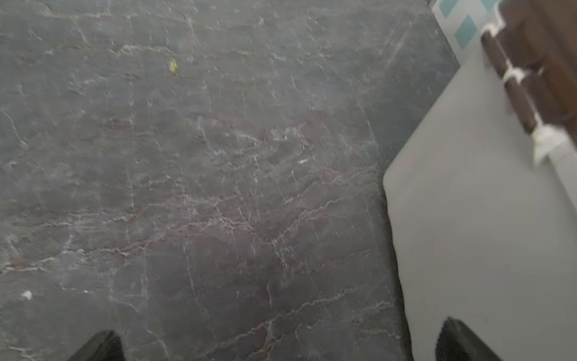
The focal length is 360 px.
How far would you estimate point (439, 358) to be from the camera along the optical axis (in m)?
0.106

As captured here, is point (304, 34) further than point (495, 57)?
Yes

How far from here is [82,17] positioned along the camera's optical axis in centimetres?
27.6

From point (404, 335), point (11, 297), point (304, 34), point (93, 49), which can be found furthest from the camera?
point (304, 34)

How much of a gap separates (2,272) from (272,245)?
0.140 m

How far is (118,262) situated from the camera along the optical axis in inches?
7.52

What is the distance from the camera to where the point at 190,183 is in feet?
0.745

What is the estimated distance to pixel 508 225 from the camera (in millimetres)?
141

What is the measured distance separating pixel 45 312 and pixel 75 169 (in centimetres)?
7.8

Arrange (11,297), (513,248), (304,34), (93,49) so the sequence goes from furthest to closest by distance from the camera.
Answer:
1. (304,34)
2. (93,49)
3. (11,297)
4. (513,248)

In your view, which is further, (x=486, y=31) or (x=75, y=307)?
(x=75, y=307)

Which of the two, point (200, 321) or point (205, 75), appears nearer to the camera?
point (200, 321)

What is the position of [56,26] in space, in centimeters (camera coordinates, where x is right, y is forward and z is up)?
(-18.2, 26.3, 11.3)

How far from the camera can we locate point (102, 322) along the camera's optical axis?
0.175 metres

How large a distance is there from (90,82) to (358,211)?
20.9 centimetres

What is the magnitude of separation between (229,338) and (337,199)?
11.1 centimetres

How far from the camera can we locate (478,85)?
16.0 centimetres

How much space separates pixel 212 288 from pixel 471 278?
0.419 feet

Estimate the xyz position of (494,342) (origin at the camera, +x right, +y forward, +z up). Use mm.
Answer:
(79, 146, -58)

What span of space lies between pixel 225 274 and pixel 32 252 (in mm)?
101

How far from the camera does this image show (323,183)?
0.256m

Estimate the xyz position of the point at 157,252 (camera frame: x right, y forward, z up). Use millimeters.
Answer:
(-74, 200, -37)

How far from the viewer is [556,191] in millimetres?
121
